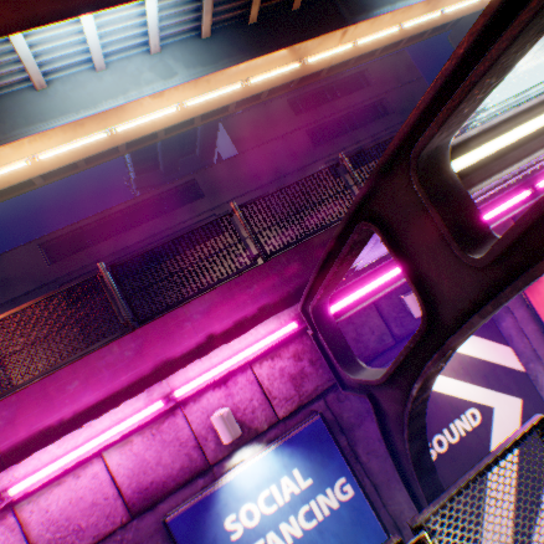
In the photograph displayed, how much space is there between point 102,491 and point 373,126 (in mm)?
33133

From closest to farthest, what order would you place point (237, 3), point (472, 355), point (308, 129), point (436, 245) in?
1. point (436, 245)
2. point (472, 355)
3. point (237, 3)
4. point (308, 129)

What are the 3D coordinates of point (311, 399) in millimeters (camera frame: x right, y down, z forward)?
(632, 2048, 6447)

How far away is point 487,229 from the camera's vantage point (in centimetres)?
255

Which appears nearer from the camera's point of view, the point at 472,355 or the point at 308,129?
the point at 472,355

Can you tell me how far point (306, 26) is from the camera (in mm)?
13804

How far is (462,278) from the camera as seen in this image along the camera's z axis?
8.80 ft

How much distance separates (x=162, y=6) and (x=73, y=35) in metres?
2.60

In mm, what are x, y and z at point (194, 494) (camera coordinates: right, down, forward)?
(-1112, 3193, 5762)

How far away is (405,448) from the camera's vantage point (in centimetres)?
498

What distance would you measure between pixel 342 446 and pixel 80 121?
11049mm

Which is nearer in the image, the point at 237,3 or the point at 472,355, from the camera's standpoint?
the point at 472,355

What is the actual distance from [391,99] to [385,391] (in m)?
34.6

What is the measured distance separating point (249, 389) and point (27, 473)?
10.2 feet

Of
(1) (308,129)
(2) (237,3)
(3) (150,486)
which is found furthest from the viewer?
(1) (308,129)

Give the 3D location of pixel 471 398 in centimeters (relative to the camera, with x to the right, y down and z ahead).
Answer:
(343, 216, 687)

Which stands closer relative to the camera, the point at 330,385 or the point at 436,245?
the point at 436,245

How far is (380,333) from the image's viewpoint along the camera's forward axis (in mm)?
6885

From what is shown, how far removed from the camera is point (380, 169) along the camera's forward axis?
2772mm

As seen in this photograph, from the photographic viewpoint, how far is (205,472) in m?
5.89

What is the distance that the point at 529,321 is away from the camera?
762cm

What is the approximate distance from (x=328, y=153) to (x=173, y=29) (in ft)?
68.2

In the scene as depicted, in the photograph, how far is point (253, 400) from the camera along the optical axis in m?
6.21
